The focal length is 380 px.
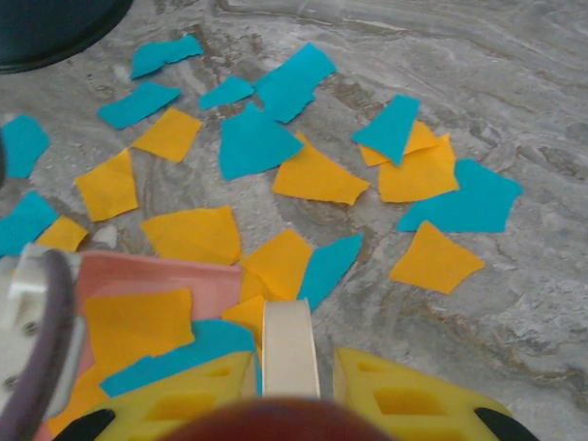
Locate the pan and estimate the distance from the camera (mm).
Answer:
(144, 283), 273 mm

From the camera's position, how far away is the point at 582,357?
0.239 meters

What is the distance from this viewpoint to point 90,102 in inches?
14.21

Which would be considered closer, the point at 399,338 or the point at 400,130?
the point at 399,338

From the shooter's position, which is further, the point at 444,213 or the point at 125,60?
the point at 125,60

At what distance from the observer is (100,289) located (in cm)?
26.8

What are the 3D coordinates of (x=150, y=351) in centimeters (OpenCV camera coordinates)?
(-9.8, 8.9, 25.4)

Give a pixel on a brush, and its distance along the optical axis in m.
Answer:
(290, 345), 0.097 m

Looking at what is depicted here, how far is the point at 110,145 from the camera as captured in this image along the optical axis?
336 millimetres

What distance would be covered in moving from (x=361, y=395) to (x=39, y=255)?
5.22 inches

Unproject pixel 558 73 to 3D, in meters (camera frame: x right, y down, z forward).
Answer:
(0.240, -0.134, 0.344)

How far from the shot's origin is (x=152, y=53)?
383 mm

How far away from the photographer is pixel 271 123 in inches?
13.07

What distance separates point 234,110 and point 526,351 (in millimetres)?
294

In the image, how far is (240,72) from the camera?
14.43 inches

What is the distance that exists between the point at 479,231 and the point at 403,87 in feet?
0.494

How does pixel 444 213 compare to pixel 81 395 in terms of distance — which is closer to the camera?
pixel 81 395

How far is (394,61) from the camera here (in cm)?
36.2

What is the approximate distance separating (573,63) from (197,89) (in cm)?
34.9
